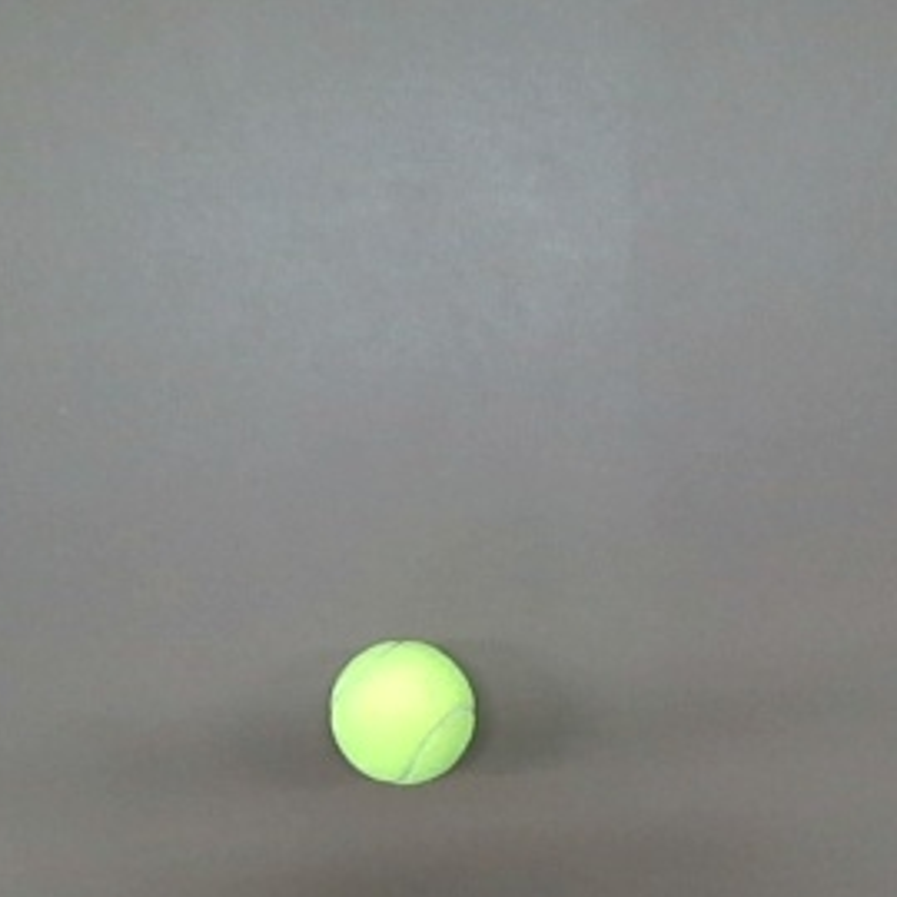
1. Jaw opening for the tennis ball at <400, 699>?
2.6 inches
